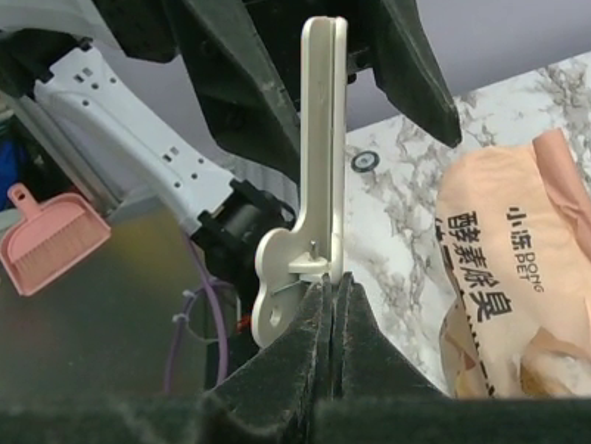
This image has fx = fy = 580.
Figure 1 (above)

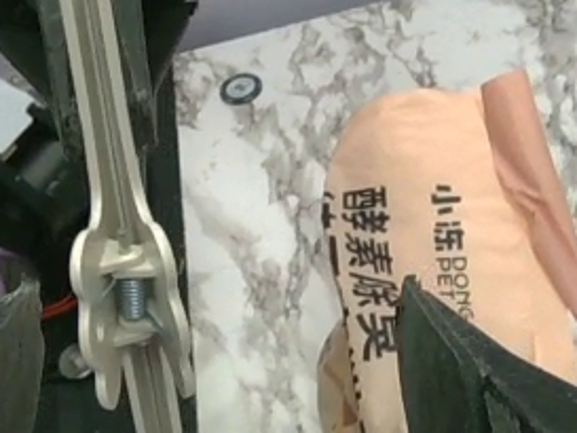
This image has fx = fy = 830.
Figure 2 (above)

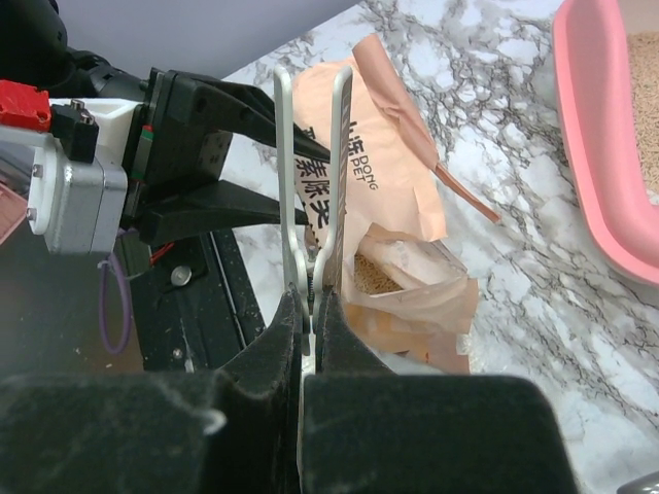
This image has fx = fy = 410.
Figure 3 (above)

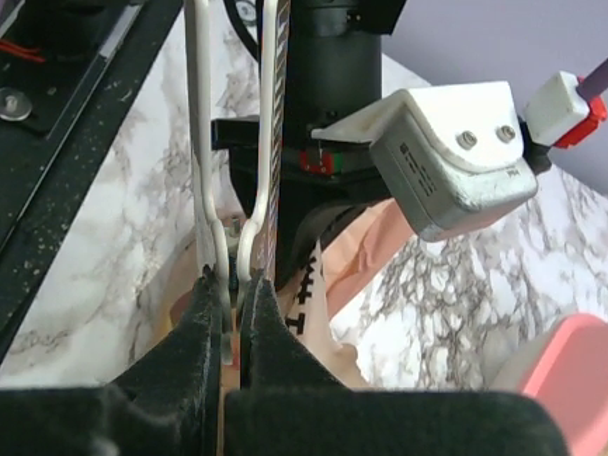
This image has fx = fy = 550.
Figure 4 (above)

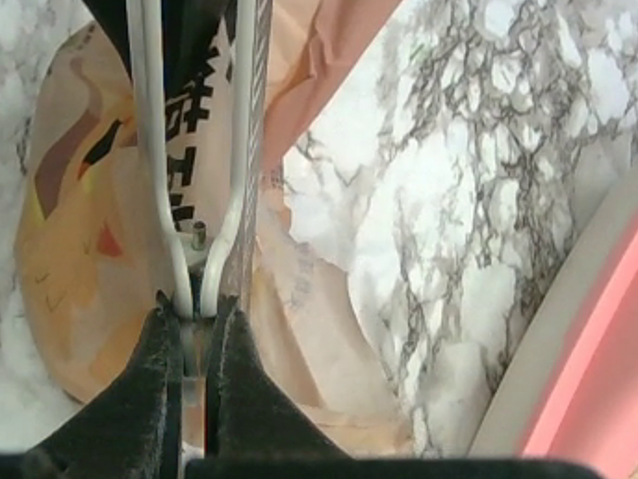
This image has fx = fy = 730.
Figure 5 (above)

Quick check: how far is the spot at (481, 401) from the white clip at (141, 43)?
Approx. 37.3 centimetres
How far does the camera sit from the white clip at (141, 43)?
Approx. 12.8 centimetres
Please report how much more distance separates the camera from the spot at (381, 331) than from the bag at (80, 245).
Approx. 17.6 centimetres
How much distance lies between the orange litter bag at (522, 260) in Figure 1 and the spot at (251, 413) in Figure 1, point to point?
Approx. 35.3 centimetres
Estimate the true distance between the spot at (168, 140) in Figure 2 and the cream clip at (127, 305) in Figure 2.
Approx. 57.3 centimetres
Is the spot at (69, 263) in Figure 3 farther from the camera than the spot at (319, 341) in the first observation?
Yes
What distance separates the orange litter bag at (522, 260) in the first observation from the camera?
Approx. 38.5 centimetres
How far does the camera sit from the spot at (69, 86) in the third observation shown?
Approx. 22.6 centimetres
